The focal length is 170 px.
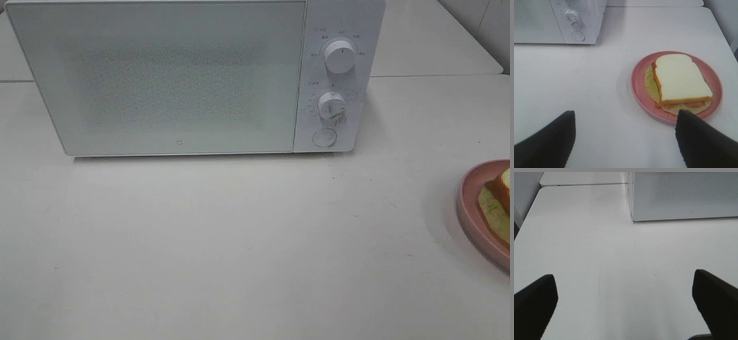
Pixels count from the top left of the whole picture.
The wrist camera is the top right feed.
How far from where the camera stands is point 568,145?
105 millimetres

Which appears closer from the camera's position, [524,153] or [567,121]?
[524,153]

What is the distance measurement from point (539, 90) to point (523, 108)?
5.7 cm

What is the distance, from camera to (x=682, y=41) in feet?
1.804

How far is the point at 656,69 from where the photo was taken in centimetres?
40.8

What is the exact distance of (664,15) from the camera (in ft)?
2.111

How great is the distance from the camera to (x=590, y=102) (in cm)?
41.5

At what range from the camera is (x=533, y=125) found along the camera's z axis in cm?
38.0

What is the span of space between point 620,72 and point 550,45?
10.00 inches

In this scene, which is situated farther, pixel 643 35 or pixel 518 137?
pixel 643 35

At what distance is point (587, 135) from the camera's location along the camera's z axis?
36.3 cm

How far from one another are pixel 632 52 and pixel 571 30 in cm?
18.3

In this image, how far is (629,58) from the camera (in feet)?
1.658

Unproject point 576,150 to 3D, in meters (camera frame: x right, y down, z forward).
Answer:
(-0.097, 0.143, 0.345)

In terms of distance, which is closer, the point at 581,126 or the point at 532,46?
the point at 581,126

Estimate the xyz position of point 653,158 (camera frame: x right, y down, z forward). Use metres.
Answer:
(0.052, 0.154, 0.332)

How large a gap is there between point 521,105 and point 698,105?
404 mm
